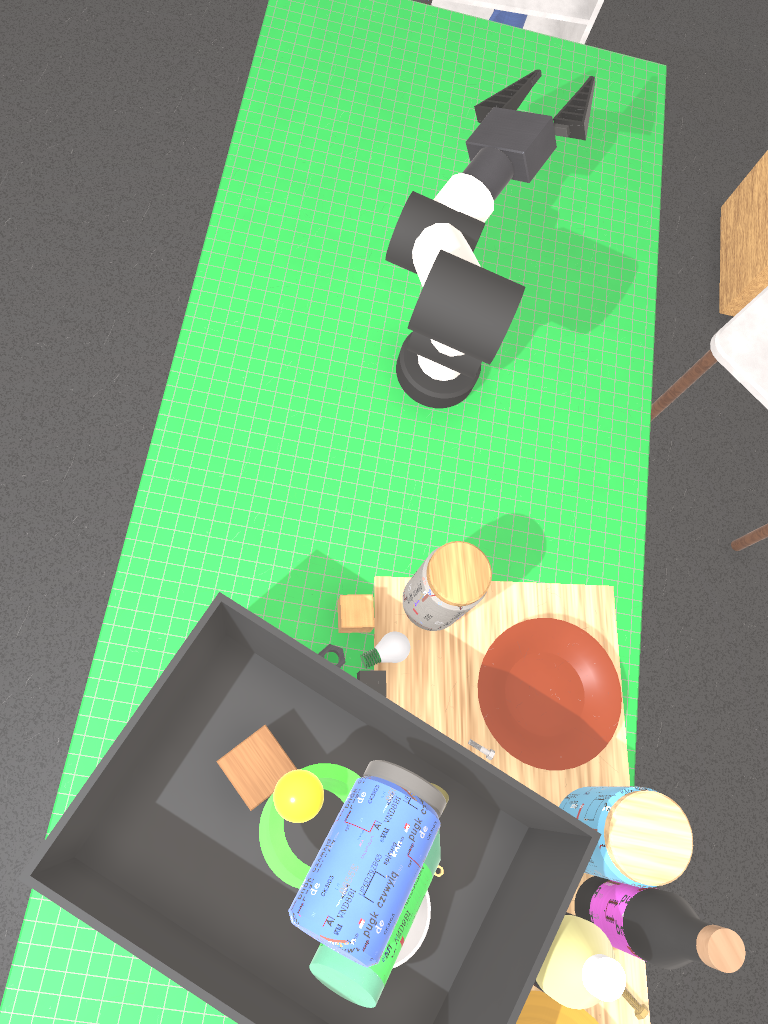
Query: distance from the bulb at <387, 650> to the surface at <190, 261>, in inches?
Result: 59.4
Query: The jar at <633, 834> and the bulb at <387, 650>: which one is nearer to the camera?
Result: jar
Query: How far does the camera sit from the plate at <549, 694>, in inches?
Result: 35.1
